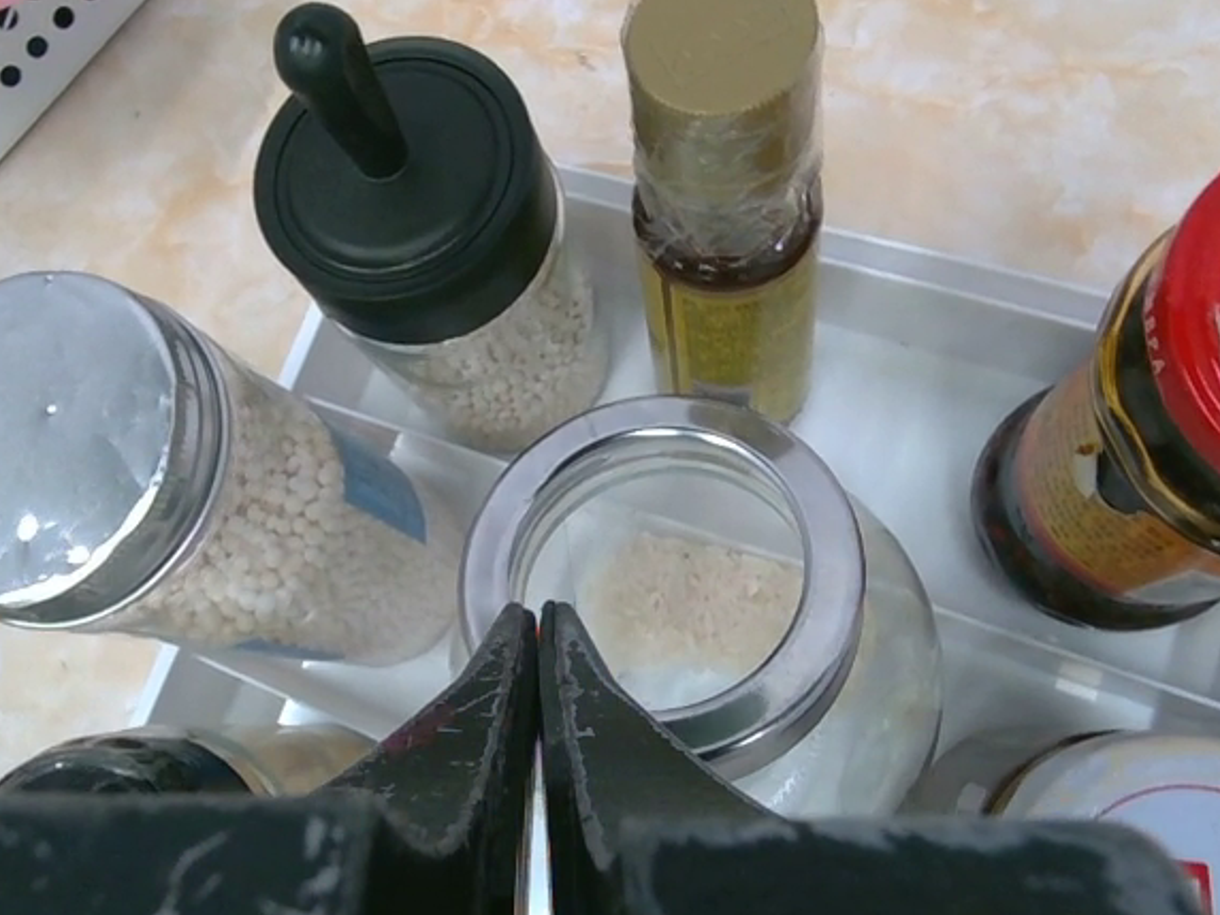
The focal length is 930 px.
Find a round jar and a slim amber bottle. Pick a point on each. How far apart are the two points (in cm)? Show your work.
Round jar: at (116, 491), depth ≈ 13.8 cm
Slim amber bottle: at (719, 33), depth ≈ 13.4 cm
Gap in the image plane ≈ 11.3 cm
Depth gap = 13.8 − 13.4 = 0.4 cm
Total distance = √(gap in the image plane² + depth gap²) = √(11.3² + 0.4²) = 11.3 cm
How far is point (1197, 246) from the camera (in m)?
0.132
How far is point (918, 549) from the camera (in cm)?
26.1
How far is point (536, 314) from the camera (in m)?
0.216
